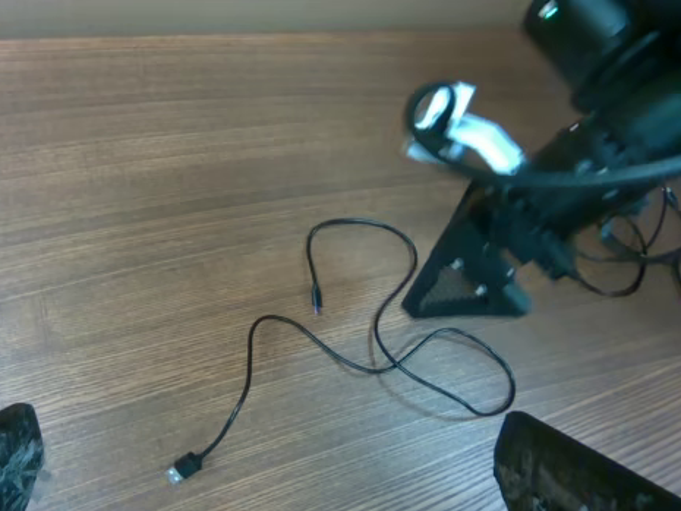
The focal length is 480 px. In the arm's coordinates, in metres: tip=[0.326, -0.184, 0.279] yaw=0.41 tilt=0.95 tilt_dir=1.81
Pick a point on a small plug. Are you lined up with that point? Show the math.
Small plug: pixel (188, 466)
Going straight down, the gripper lands at: (180, 484)
Error right in the picture: about 0.003 m
Error up in the picture: about 0.013 m
Picture right, in the arm's axes = (cos(yaw), sin(yaw)) = (cos(0.41), sin(0.41)) = (0.917, 0.399)
Picture up, in the arm's axes = (-sin(yaw), cos(yaw)) = (-0.399, 0.917)
Move = error right * picture right + error up * picture up = 0.003 * (0.917, 0.399) + 0.013 * (-0.399, 0.917) = (-0.002, 0.013) m
Goal = tip + move = (0.326, -0.184) + (-0.002, 0.013) = (0.324, -0.171) m
Length of the move = sqrt((-0.002)^2 + 0.013^2) = 0.013 m
Lined up (within 0.02 m)? 0.013 < 0.02, so yes
